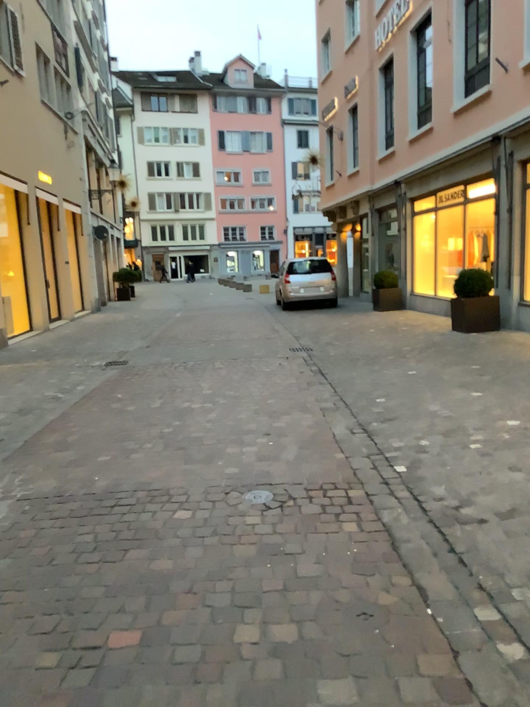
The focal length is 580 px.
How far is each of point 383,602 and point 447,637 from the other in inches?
11.2

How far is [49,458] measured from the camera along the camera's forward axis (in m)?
4.23

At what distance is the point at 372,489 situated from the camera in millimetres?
3426

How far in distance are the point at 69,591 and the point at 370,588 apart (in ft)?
4.10

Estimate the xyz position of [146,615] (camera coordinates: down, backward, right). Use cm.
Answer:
(104, -223, -45)

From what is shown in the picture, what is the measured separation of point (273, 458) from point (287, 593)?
5.55ft

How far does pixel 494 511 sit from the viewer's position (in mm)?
2990

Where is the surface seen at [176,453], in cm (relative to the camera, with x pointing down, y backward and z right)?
(77, -421, -63)

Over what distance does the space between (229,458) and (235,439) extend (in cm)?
43

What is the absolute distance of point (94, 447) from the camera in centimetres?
440

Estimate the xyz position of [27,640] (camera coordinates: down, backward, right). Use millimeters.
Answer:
(1072, -2117, -859)

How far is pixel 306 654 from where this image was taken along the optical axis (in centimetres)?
197

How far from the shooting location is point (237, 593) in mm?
2361

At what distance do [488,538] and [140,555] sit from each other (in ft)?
5.32

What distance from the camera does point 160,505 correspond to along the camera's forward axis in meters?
3.29

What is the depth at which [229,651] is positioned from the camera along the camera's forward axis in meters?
2.00

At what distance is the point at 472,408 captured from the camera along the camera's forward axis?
4.88 metres
